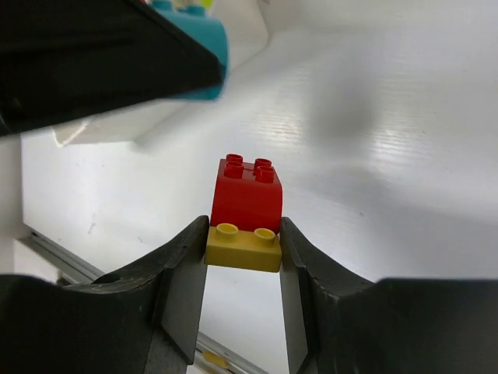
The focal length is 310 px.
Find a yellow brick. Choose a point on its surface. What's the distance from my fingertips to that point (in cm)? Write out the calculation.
Where the fingertips would meet: pixel (243, 224), depth ≈ 14.9 cm
Yellow brick: pixel (232, 247), depth ≈ 12.2 cm
Forward = object depth − fingertip depth = 12.2 − 14.9 = -2.7 cm
Right of the fingertips ≈ -0.4 cm
Down from the fingertips ≈ 0.6 cm
Total distance = √(forward² + right² + down²) = √((-2.7)² + (-0.4)² + 0.6²) = 2.8 cm
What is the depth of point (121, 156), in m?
0.434
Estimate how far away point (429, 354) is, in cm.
2.9
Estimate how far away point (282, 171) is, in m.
0.296
